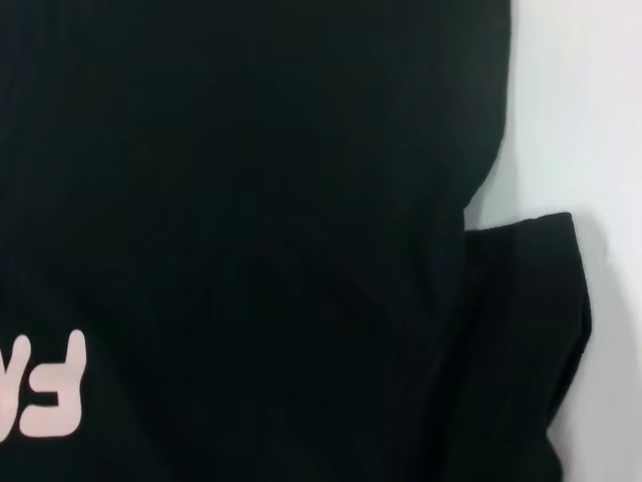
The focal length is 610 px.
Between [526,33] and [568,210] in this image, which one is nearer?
[568,210]

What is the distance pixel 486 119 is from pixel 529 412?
0.116 m

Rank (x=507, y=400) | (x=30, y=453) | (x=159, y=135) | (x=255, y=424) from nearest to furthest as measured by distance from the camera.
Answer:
(x=507, y=400)
(x=255, y=424)
(x=30, y=453)
(x=159, y=135)

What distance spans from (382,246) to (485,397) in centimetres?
7.0

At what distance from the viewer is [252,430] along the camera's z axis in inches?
9.17

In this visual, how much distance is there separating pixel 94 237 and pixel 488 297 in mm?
195

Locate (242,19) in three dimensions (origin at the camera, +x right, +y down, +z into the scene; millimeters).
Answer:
(-45, -118, 325)

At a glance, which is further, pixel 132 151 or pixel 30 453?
pixel 132 151

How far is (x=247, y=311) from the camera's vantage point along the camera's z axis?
0.254 meters

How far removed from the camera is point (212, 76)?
1.041ft

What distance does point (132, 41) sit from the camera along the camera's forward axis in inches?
13.91

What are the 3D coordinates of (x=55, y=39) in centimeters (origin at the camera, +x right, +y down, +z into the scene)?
(-16.9, -12.6, 38.3)

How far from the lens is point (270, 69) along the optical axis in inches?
11.95

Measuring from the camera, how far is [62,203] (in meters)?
0.322

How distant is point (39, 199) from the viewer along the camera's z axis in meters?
0.330

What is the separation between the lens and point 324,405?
0.226 m

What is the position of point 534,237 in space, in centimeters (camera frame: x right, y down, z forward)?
(7.4, -0.2, 21.9)

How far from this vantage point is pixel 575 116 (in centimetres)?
23.3

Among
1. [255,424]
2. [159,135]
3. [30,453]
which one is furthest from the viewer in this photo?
[159,135]

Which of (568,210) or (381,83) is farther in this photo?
(381,83)

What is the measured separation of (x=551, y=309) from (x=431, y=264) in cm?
4.5

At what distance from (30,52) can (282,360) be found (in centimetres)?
28.0

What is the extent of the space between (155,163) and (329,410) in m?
0.159
